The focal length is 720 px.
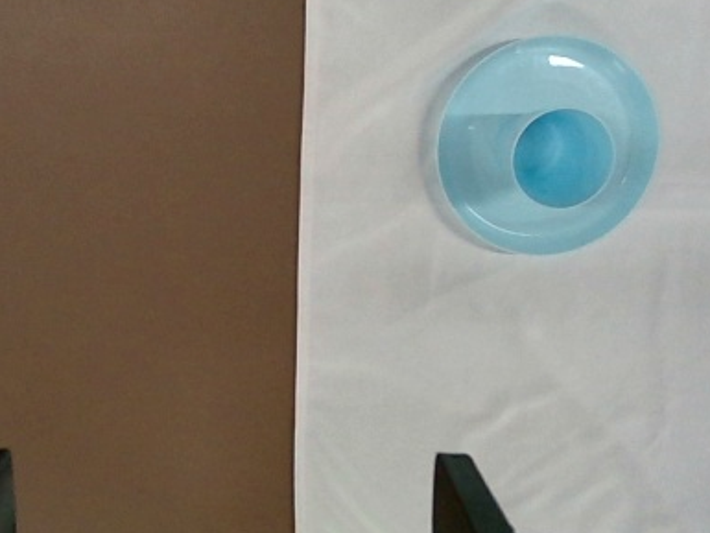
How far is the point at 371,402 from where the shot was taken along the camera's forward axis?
2.239 feet

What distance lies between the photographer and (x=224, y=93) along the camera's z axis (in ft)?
1.954

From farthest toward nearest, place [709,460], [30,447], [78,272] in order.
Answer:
[709,460] → [30,447] → [78,272]

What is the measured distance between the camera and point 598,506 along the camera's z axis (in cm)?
72.9

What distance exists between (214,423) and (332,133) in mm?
293

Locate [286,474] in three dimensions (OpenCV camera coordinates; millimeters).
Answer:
(-67, 200, 696)

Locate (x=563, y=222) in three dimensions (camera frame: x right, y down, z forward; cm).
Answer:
(17.8, -3.9, 64.4)

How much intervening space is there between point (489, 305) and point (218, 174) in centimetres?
27.0

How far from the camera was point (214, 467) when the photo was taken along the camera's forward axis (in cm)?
68.8

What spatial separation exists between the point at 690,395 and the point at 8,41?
2.260 ft

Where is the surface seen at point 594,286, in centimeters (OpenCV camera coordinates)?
(21.1, 1.7, 66.9)

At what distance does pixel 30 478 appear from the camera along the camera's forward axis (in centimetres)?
67.7

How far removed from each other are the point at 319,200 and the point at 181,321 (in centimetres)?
16.9

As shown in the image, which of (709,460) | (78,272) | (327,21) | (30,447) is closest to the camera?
(327,21)

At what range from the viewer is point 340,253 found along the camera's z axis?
64.1 centimetres

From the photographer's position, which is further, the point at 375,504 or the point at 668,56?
the point at 375,504

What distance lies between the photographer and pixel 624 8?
23.84 inches

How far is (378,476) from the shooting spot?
2.309 feet

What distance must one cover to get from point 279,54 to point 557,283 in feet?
1.045

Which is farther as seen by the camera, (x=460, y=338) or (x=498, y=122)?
(x=460, y=338)

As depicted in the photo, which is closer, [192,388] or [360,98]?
[360,98]

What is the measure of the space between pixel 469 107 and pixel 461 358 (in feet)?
0.746

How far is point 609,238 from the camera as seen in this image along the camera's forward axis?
0.658 m
